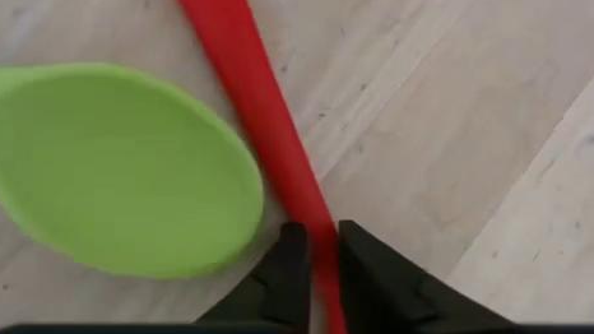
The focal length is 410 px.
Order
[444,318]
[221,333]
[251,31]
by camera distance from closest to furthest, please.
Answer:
[221,333]
[444,318]
[251,31]

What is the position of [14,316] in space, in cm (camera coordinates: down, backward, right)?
(3.5, -9.3, -6.6)

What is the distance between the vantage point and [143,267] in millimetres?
96

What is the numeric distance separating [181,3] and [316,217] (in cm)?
6.0

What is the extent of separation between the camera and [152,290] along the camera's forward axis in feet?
0.32

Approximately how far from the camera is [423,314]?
6.1 centimetres

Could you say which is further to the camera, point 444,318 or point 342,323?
point 342,323

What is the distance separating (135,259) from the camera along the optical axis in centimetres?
9.5

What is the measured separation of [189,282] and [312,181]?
3.9 cm

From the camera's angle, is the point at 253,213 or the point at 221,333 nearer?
the point at 221,333

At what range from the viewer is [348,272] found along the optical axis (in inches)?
3.47

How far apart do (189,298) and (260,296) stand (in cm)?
4.3

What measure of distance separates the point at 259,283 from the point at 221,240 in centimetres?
3.2

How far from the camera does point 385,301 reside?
0.07 metres

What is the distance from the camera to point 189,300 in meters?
0.10

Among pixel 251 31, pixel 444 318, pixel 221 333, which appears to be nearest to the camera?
pixel 221 333

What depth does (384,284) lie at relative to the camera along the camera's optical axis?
0.07m

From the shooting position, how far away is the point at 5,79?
0.08 meters

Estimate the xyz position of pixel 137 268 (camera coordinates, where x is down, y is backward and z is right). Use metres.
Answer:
(0.024, -0.095, -0.038)

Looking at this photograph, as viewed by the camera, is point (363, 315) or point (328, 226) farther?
point (328, 226)

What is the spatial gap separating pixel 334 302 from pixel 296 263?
37 millimetres

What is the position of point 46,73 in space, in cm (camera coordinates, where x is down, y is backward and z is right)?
(-2.0, -8.4, -5.3)

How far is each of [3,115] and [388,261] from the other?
0.09 m
